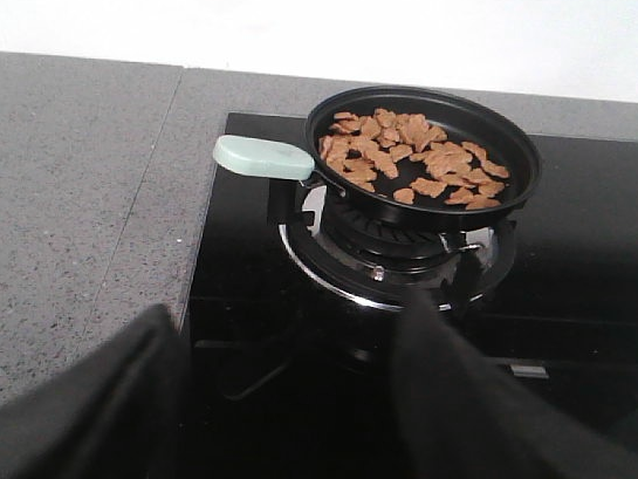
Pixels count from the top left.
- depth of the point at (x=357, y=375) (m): 0.354
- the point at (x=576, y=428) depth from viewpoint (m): 0.080
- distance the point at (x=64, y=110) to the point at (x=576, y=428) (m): 0.574
